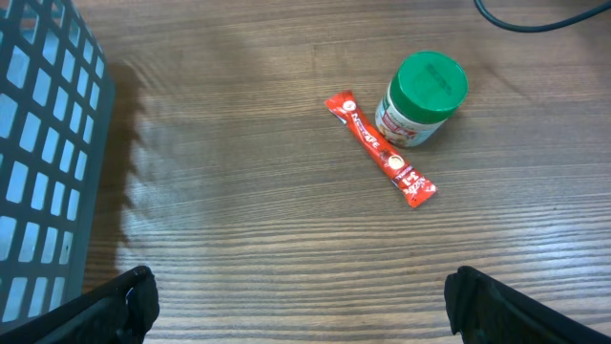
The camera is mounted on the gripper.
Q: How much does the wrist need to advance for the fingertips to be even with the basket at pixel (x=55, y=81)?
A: roughly 17.7 cm
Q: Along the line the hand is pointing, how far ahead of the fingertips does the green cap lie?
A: roughly 21.8 cm
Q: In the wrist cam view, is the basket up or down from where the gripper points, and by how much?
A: 3.1 cm up
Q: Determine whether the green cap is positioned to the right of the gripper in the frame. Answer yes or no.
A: yes
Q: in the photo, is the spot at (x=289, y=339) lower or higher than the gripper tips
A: lower
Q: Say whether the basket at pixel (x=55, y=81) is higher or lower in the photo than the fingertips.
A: higher
